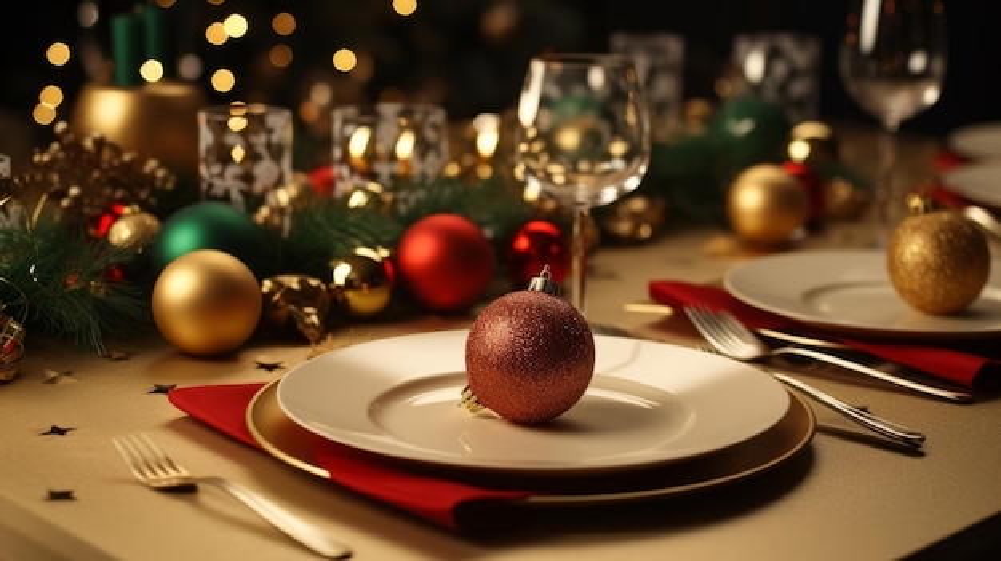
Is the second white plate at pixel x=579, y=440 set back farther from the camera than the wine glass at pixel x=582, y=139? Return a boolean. False
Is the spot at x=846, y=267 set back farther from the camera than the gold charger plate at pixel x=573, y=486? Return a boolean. True
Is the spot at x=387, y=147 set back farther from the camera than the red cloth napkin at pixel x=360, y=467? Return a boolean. True
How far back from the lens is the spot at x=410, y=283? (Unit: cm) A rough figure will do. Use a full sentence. In this image, the depth of the spot at x=410, y=283 is roughly 135 cm.
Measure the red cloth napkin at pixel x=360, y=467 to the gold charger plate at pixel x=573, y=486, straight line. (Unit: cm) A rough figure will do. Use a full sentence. The distance of the red cloth napkin at pixel x=360, y=467 from the gold charger plate at pixel x=573, y=486 is about 11 cm.
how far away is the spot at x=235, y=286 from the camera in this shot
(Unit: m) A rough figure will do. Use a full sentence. The spot at x=235, y=286 appears at a camera distance of 1.23 m.
